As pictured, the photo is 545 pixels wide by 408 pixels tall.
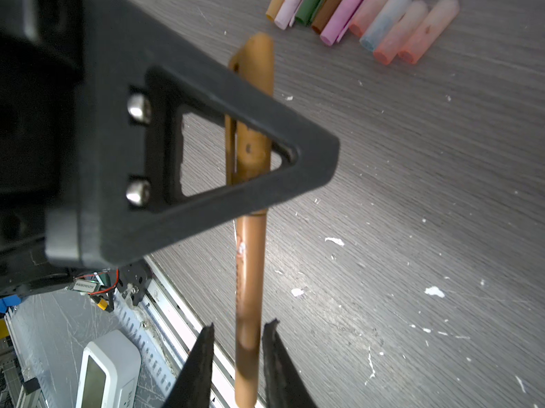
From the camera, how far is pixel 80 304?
1.293 feet

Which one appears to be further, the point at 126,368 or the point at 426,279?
the point at 126,368

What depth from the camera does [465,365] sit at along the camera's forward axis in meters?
0.18

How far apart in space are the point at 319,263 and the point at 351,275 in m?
0.03

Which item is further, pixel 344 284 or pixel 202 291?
pixel 202 291

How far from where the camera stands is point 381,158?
8.01 inches

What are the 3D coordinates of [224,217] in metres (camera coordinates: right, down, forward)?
(-0.015, 0.004, 0.070)

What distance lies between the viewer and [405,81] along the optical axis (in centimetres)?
19.6

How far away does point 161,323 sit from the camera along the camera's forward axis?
12.13 inches

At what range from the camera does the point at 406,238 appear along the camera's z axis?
197 millimetres

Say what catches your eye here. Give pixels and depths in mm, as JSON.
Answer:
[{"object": "loose caps", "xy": [364, 21], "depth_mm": 196}, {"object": "tan pen", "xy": [249, 275], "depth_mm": 86}]

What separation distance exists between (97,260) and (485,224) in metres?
0.23

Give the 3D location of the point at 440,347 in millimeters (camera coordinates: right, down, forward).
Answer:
(122, 99, 190)

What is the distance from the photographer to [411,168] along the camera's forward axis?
0.642ft

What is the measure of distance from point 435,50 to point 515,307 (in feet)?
0.57

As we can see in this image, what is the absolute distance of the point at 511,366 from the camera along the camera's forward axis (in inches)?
6.92

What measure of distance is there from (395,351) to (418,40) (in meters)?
0.22

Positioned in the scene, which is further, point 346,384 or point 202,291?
point 202,291
